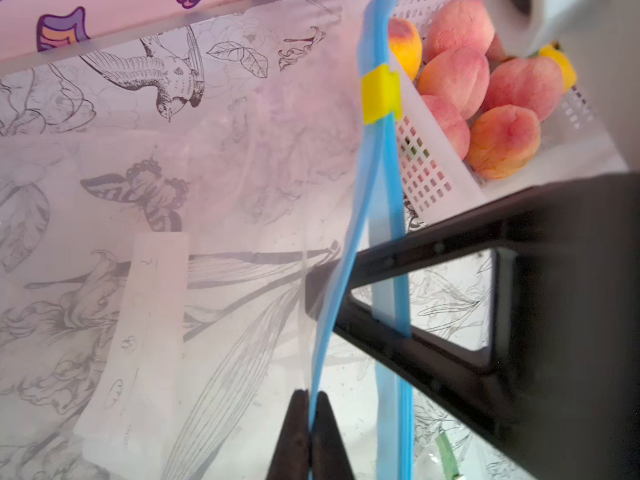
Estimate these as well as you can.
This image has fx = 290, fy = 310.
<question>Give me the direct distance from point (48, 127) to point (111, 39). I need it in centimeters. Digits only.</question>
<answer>11.2</answer>
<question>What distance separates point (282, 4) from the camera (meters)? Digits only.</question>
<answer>0.357</answer>
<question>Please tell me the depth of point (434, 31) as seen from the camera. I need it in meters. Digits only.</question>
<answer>0.339</answer>
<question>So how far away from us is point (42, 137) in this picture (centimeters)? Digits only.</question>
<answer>24.1</answer>
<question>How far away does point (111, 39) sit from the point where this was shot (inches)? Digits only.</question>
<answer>11.4</answer>
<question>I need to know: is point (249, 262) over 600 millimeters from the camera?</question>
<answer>no</answer>
